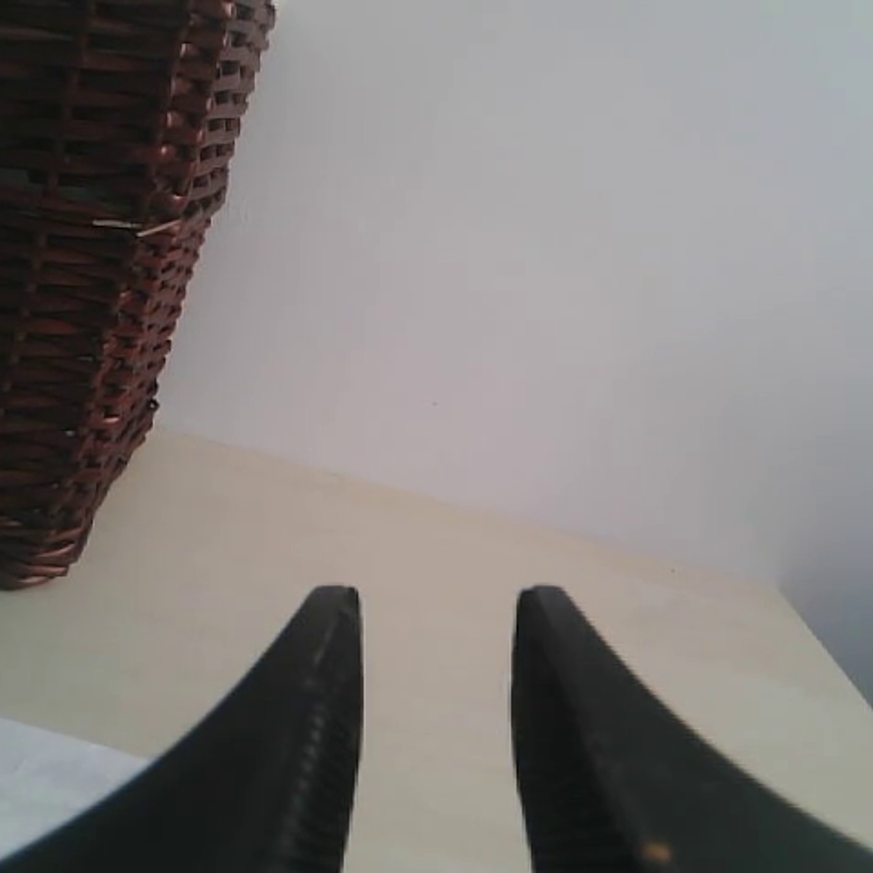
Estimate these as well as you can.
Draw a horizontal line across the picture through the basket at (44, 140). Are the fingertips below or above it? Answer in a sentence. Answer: The fingertips appear below the basket at (44, 140) in the picture.
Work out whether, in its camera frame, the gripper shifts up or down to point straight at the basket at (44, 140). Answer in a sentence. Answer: That's a move up.
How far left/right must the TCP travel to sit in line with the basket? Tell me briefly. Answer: For the basket: 6.4 inches to the left.
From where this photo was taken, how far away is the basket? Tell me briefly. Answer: Estimated at 15.2 inches.
